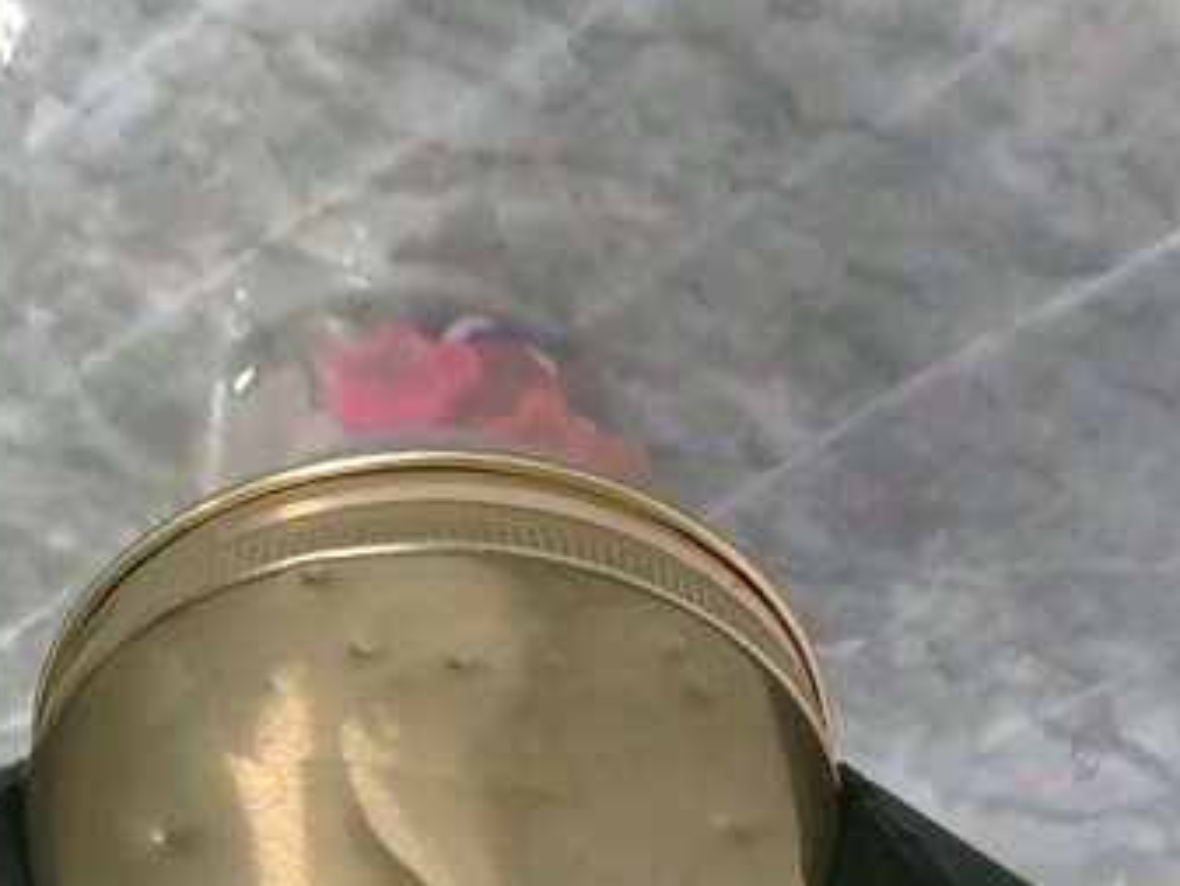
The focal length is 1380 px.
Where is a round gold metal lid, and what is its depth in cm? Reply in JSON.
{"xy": [435, 779], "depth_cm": 12.8}
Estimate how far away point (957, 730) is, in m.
0.252
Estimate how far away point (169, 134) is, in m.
0.186
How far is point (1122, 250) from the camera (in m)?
0.203
